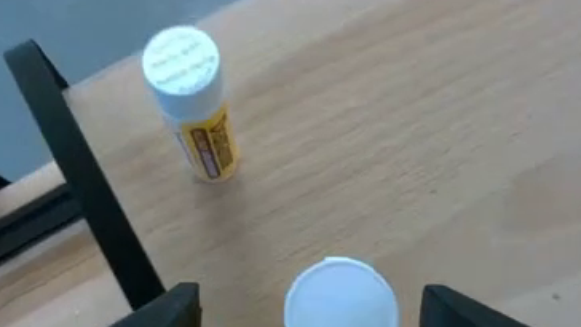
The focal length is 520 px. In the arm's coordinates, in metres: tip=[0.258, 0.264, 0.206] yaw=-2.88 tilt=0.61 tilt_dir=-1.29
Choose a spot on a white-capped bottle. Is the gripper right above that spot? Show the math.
White-capped bottle: at (342, 313)
Where the gripper would land: (319, 313)
Offset right in the image ≈ 0.005 m
Offset up in the image ≈ 0.000 m
Image right, in the arm's axes = (cos(yaw), sin(yaw)) = (cos(-2.88), sin(-2.88)) = (-0.966, -0.259)
Image up, in the arm's axes = (-sin(yaw), cos(yaw)) = (0.259, -0.966)
Move = offset right · image right + offset up · image up = 0.005 · (-0.966, -0.259) + 0.000 · (0.259, -0.966) = (-0.005, -0.001) m
New position = tip + move = (0.258, 0.264) + (-0.005, -0.001) = (0.253, 0.263) m
Distance to move = √((-0.005)² + (-0.001)²) = 0.005 m
Lined up (within 0.02 m)? 0.005 < 0.02, so yes
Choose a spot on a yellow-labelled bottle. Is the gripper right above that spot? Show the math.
Yellow-labelled bottle: at (190, 85)
Where the gripper would land: (319, 313)
Offset right in the image ≈ -0.030 m
Offset up in the image ≈ 0.050 m
Image right, in the arm's axes = (cos(yaw), sin(yaw)) = (cos(-2.88), sin(-2.88)) = (-0.966, -0.259)
Image up, in the arm's axes = (-sin(yaw), cos(yaw)) = (0.259, -0.966)
Move = offset right · image right + offset up · image up = -0.030 · (-0.966, -0.259) + 0.050 · (0.259, -0.966) = (0.042, -0.041) m
New position = tip + move = (0.258, 0.264) + (0.042, -0.041) = (0.300, 0.223) m
Distance to move = √(0.042² + (-0.041)²) = 0.059 m
Lined up (within 0.02 m)? 0.059 ≥ 0.02, so no
